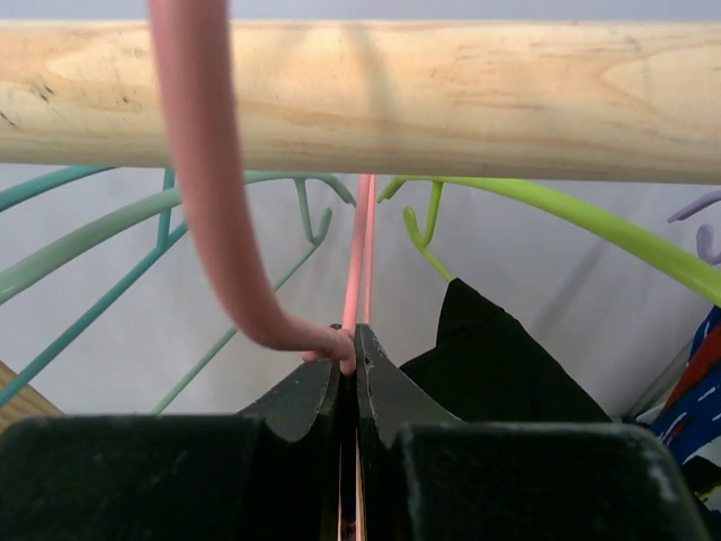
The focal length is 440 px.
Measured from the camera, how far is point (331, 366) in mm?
104

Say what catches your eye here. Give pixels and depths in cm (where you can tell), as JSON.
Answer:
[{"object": "lime hanger", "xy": [665, 259]}, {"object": "pink hanger", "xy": [210, 203]}, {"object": "hanging black garment", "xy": [496, 361], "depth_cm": 24.1}, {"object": "wooden rail", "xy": [474, 100], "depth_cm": 7.4}]

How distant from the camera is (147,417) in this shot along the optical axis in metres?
0.035

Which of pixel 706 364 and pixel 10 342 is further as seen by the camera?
pixel 10 342

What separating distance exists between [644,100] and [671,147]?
0.010m

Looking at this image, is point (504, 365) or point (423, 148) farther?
point (504, 365)

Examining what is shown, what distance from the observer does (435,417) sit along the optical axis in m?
0.076

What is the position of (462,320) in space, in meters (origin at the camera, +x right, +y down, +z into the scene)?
(0.060, 0.027, 0.258)

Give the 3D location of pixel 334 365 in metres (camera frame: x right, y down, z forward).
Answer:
(-0.006, 0.022, 0.105)

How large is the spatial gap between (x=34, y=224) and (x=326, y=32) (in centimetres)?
41.2

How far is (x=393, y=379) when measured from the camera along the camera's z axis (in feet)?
0.319

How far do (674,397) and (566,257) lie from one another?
0.503 ft

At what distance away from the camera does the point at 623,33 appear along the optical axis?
0.075 metres

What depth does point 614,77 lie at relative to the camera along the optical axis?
7.3cm

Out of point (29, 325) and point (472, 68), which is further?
point (29, 325)

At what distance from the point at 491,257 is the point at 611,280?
0.435ft

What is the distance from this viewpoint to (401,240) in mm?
399

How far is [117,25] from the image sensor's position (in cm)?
8.2
